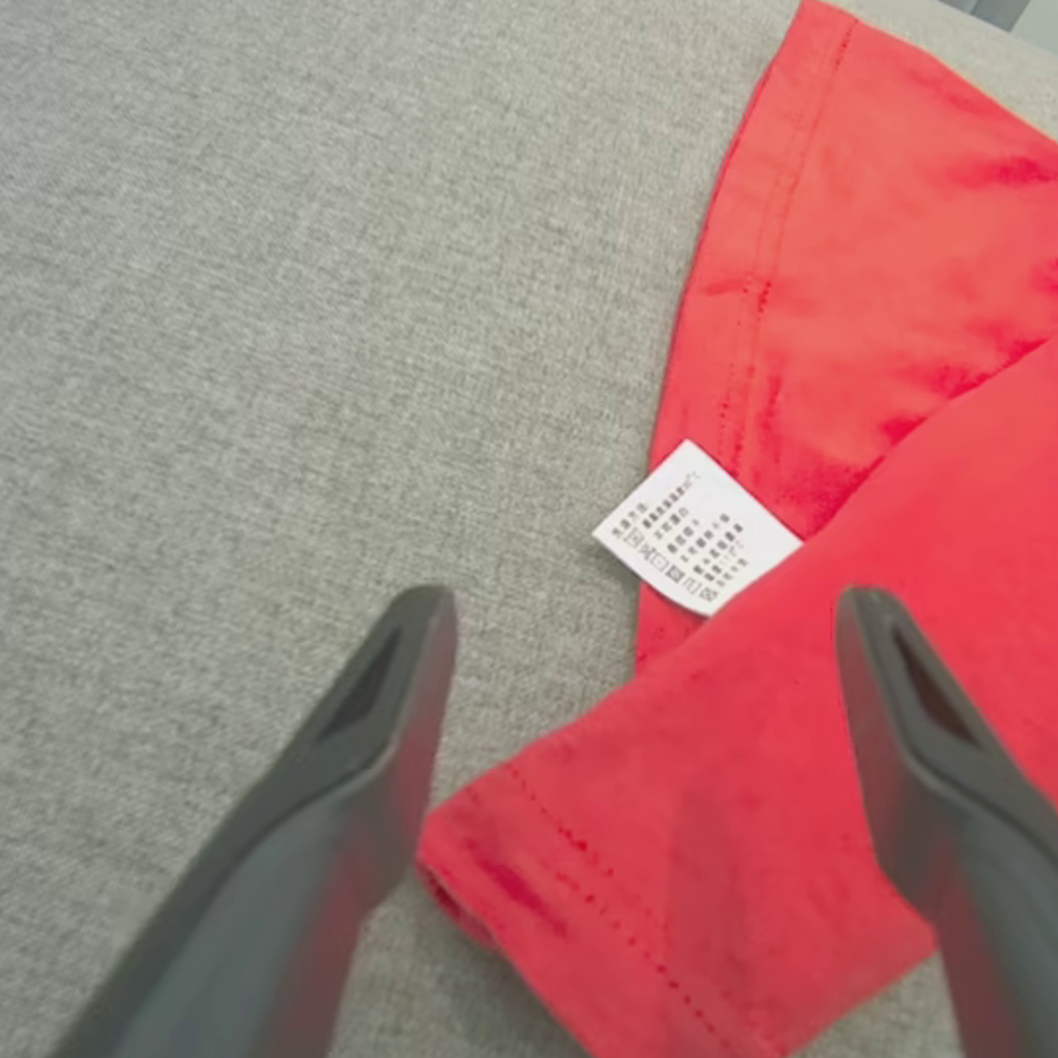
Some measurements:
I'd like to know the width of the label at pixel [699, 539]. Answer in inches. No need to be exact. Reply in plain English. Edge to edge, the label at pixel [699, 539] spans 1 inch.
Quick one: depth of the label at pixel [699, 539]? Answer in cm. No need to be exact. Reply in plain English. The label at pixel [699, 539] appears at a camera distance of 16 centimetres.
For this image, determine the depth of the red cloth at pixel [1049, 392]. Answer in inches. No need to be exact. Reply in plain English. The range from the camera to the red cloth at pixel [1049, 392] is 8 inches.
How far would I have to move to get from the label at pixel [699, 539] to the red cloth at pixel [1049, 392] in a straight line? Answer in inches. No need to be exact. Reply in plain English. Taking depth into account, the label at pixel [699, 539] and the red cloth at pixel [1049, 392] are 3 inches apart.
